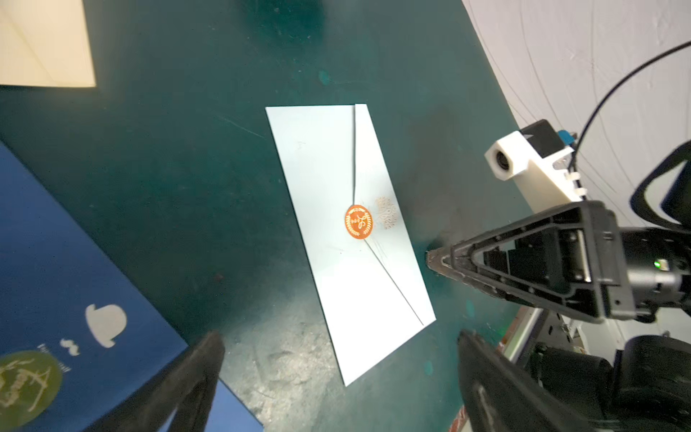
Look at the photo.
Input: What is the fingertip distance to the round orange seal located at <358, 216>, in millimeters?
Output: approx. 136 mm
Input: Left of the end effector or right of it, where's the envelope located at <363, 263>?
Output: right
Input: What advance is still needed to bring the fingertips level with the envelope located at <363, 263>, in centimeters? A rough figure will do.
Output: approx. 11 cm
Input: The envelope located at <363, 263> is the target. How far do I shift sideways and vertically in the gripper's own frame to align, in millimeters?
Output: right: 19 mm and down: 49 mm
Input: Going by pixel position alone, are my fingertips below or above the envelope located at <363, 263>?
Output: below
